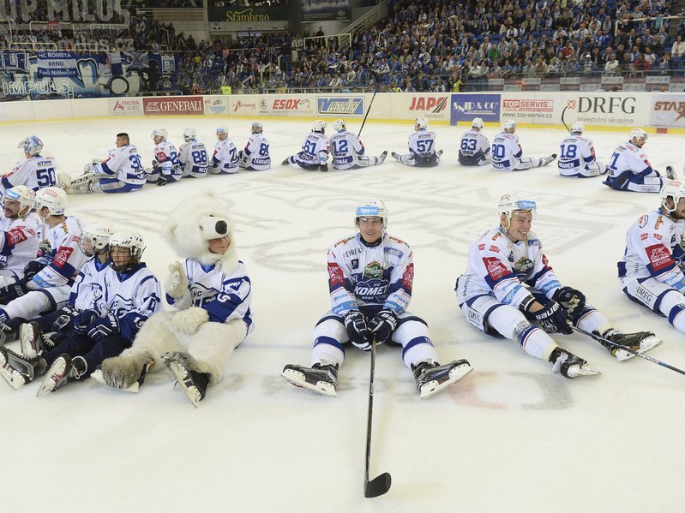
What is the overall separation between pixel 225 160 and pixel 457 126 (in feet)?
38.3

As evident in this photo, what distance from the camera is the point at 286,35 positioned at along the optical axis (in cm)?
4182

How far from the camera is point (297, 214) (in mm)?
10434

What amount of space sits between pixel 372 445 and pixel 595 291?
12.1 feet

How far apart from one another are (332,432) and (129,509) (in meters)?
1.26

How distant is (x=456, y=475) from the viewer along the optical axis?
349 centimetres

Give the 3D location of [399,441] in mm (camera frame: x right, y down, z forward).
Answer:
(345, 1113, 3846)

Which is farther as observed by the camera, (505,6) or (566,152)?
(505,6)

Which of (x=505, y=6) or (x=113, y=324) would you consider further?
(x=505, y=6)

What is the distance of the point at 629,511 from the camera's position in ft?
10.4

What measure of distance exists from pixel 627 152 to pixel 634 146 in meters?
0.24

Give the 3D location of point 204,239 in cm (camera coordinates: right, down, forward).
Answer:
(-101, -12, 463)

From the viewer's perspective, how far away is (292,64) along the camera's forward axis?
3636cm

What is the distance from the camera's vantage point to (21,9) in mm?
34118

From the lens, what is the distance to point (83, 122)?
94.4 ft

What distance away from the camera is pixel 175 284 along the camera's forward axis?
4.73m

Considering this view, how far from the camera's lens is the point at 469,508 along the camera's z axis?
3.23 metres

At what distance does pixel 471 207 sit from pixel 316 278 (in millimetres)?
4349

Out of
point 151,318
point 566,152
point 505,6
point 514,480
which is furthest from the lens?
point 505,6

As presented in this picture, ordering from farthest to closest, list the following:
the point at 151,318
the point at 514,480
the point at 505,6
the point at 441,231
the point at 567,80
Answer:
the point at 505,6
the point at 567,80
the point at 441,231
the point at 151,318
the point at 514,480

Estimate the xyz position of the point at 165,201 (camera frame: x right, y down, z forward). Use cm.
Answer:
(-326, -101, 1172)

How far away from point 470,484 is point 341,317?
1.75 metres

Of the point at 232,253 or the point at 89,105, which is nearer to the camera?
the point at 232,253
